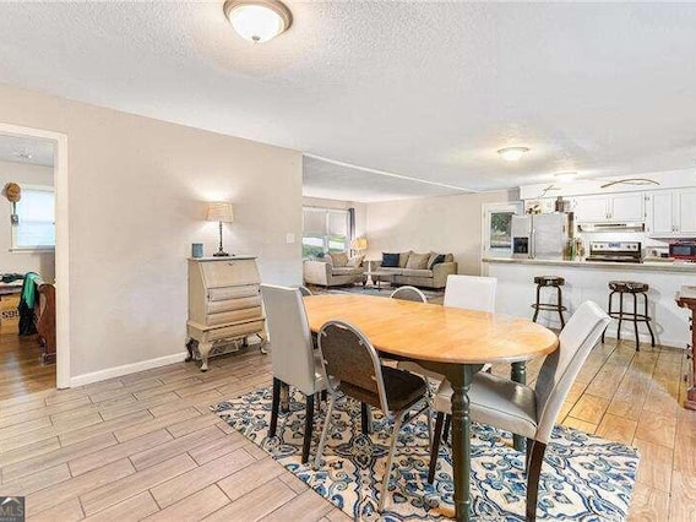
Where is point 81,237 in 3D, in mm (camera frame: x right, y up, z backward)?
(-2183, 195, -2935)

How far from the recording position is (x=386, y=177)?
259 inches

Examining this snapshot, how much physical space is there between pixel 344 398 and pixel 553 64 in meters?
2.69

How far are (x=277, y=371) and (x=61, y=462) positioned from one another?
1.24 m

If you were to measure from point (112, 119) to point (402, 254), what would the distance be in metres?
7.56

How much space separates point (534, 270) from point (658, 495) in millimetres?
3633

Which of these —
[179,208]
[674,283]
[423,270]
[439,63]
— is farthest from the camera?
[423,270]

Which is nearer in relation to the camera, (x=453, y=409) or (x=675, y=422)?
(x=453, y=409)

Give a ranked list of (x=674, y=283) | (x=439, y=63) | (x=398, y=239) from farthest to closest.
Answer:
(x=398, y=239), (x=674, y=283), (x=439, y=63)

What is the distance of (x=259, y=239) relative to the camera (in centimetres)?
417

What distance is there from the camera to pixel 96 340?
9.96 feet

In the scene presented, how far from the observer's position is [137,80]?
2.52 meters

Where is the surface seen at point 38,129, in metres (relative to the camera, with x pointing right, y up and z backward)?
(-2.36, 1.00, -2.73)

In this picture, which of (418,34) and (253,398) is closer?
(418,34)

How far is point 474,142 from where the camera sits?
4.22 metres

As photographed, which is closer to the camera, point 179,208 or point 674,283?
point 179,208

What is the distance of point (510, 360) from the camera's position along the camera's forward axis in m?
1.48

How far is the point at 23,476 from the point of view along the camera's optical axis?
6.04 feet

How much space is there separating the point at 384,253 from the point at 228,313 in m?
7.20

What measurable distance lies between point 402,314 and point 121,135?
112 inches

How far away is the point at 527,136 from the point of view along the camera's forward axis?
3940mm

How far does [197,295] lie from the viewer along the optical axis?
3.47m

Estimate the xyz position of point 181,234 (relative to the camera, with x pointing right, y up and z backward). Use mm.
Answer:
(-1639, 259, -3554)
